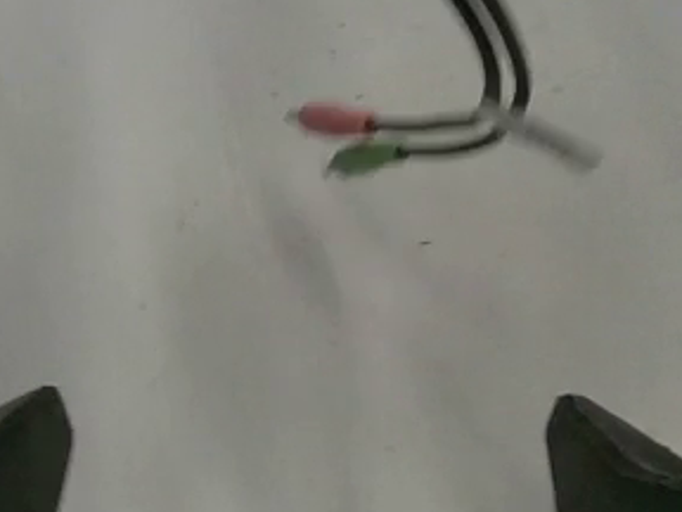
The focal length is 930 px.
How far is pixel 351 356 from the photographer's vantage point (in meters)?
0.282

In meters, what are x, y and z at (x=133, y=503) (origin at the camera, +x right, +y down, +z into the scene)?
(-0.066, 0.079, 0.290)

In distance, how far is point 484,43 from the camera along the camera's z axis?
0.985 feet

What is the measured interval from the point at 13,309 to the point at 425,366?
154mm

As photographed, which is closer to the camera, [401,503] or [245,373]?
[401,503]

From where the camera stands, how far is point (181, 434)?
293 millimetres

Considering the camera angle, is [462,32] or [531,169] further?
[462,32]

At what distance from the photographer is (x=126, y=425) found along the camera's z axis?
11.82 inches

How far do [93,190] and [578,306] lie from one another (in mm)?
176

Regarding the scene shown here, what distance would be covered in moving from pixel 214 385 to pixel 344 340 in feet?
0.149

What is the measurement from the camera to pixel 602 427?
12.7 cm

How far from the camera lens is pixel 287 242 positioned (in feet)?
0.989

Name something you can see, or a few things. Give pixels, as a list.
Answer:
- cord (489,41)

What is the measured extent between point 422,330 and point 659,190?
7.9 cm

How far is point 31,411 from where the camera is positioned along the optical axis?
0.135 m

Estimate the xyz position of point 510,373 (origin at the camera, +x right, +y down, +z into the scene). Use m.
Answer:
(0.048, 0.034, 0.264)

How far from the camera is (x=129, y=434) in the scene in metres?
0.299

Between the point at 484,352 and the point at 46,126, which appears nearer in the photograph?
the point at 484,352
